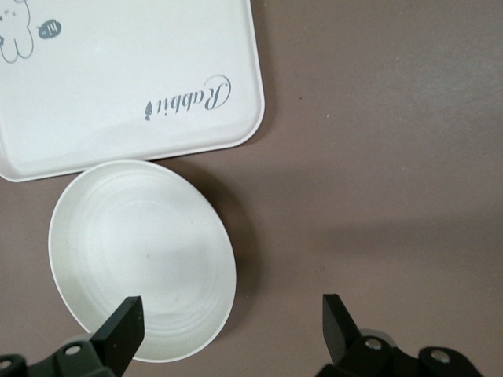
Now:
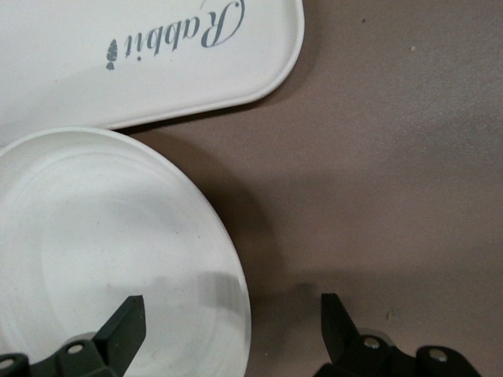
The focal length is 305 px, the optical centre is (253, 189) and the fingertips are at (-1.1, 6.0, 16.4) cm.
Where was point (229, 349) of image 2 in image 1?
[224, 294]
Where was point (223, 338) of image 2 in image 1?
[220, 287]
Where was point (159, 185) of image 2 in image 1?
[179, 193]
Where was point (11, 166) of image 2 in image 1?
[85, 182]
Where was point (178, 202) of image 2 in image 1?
[191, 203]
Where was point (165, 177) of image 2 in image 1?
[183, 188]
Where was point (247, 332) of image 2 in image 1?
[234, 281]
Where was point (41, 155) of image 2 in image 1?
[104, 174]
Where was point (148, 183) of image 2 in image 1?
[172, 192]
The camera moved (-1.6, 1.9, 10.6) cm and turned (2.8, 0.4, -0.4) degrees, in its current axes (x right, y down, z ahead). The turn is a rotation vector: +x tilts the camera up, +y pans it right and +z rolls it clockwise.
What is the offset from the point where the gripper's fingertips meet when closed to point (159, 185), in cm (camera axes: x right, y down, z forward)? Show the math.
In image 1: (179, 193)
Lens distortion: small
With the camera's turn undone = (179, 193) rotated by (-2.8, -0.4, 0.4) degrees = (177, 207)
Disparity in y = 207 - 185 = 22 px
Pixels from centre = 207 - 189 = 18 px
Depth = (focal length × move down - pixels from centre × move ahead) / disparity = (305 × 1.9 - 18 × 10.6) / 22 = (579.5 - 190.8) / 22 = 388.7 / 22 = 17.7 cm
Right of the camera = (x - centre x) × depth / focal length = (159 - 253) × 17.7 / 305 = -5.5 cm
Down from the camera = (y - centre y) × depth / focal length = (185 - 189) × 17.7 / 305 = -0.2 cm
From the fingertips = (right, down, depth) - fingertips = (-5.5, -0.2, 17.7) - (-1.1, 6.0, 16.4) = (-4.4, -6.2, 1.3) cm
Between the fingers? no
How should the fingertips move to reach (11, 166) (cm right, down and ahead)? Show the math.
In image 1: (85, 182)
Lens distortion: small
With the camera's turn undone = (85, 182) rotated by (-2.8, -0.4, 0.4) degrees = (82, 196)
Disparity in x = 82 - 11 = 71 px
Pixels from centre = 82 - 253 = -171 px
Depth = (focal length × move right - pixels from centre × move ahead) / disparity = (305 × (-1.6) - (-171) × 10.6) / 71 = (-488 - (-1812.6)) / 71 = 1324.6 / 71 = 18.7 cm
Right of the camera ≈ -15.1 cm
Down from the camera ≈ -1.4 cm
From the fingertips = (right, down, depth) - fingertips = (-15.1, -1.4, 18.7) - (-1.1, 6.0, 16.4) = (-14.0, -7.4, 2.3) cm
Between the fingers? no
